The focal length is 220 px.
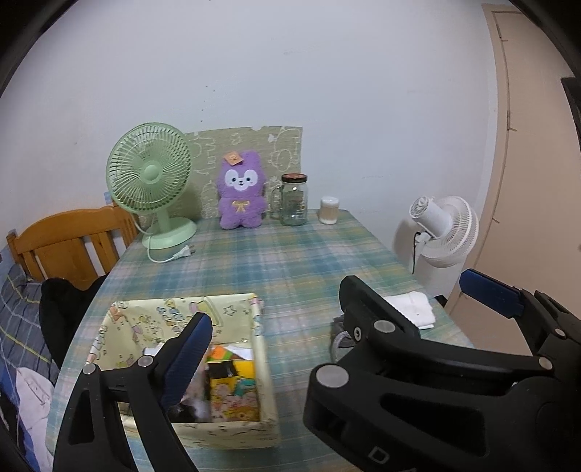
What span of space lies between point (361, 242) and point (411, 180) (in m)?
0.46

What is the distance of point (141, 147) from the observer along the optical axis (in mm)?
363

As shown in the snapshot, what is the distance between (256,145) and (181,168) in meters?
0.26

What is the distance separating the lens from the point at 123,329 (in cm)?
21.7

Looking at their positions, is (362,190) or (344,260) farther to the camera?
(362,190)

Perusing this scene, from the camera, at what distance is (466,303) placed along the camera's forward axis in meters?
1.08

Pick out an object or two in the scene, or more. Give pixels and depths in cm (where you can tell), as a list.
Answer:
- purple plush [242, 191]: 58.4 cm
- glass jar [293, 200]
- small white container [329, 211]: 64.6 cm
- folded white cloth [418, 309]: 32.5 cm
- yellow cartoon-print fabric basket [260, 350]: 18.8 cm
- green desk fan [151, 182]: 40.6 cm

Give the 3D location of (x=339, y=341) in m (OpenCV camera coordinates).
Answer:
(0.061, 0.116, 0.275)

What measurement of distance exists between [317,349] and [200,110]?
0.67m

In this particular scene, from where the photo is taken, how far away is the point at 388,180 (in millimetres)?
765

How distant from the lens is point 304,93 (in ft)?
1.82

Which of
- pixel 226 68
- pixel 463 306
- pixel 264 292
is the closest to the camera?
pixel 264 292

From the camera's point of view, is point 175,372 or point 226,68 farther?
point 226,68

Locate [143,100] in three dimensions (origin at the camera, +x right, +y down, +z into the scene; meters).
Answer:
(-0.454, -0.466, 0.443)

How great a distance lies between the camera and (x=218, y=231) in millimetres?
618

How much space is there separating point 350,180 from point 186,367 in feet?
2.52

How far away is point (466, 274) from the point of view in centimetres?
12.7

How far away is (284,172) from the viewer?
0.68 meters
